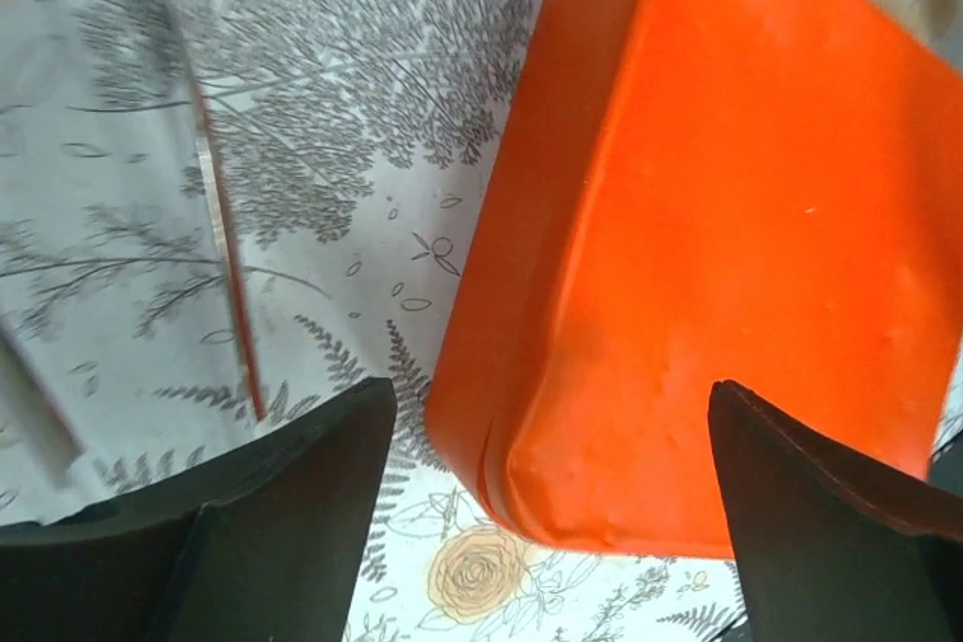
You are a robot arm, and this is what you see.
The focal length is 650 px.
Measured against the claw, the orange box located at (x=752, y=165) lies right.
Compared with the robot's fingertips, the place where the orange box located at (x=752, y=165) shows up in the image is higher.
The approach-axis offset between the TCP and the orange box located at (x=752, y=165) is 0.075 m.
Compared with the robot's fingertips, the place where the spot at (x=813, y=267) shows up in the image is higher.
